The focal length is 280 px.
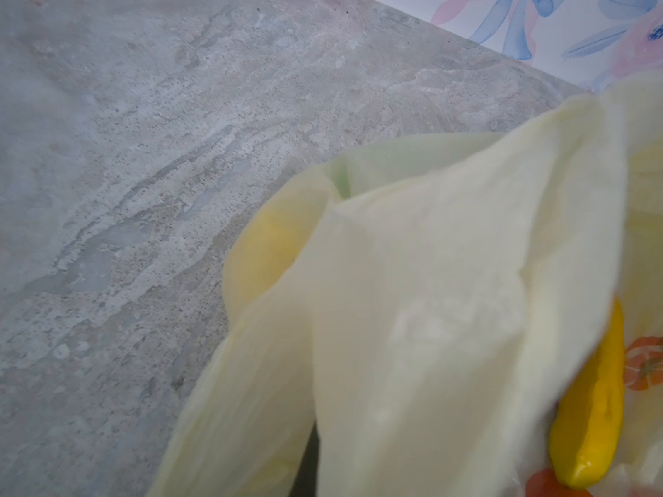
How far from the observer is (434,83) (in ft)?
1.053

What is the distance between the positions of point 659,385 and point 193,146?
0.334 metres

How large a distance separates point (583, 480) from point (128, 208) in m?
0.294

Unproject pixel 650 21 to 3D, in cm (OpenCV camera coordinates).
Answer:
(48.4, -32.2, 41.1)

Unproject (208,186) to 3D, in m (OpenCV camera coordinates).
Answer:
(-0.079, -0.037, 0.183)

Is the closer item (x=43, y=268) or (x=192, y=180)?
(x=43, y=268)

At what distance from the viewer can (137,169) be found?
0.571 ft

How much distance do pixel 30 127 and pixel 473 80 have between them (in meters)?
0.422

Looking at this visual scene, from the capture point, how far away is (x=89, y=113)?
0.181 m

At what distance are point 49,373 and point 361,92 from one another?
28.8 cm

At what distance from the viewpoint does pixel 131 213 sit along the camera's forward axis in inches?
6.36

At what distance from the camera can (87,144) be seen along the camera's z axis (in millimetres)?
172

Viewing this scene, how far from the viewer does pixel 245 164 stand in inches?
7.81

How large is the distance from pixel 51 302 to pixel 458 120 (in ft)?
1.164

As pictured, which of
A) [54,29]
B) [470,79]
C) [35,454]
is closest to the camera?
[35,454]

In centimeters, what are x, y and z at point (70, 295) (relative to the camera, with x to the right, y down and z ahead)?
(-12.5, 2.1, 13.7)

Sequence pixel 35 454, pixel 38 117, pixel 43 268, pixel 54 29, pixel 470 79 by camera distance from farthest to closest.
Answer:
pixel 470 79 → pixel 54 29 → pixel 38 117 → pixel 43 268 → pixel 35 454

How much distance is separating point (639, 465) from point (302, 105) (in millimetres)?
322

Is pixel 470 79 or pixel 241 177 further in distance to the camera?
pixel 470 79

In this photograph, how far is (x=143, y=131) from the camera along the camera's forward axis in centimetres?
18.6

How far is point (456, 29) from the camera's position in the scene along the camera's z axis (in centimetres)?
41.7

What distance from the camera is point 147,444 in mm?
122

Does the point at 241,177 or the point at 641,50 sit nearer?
the point at 241,177
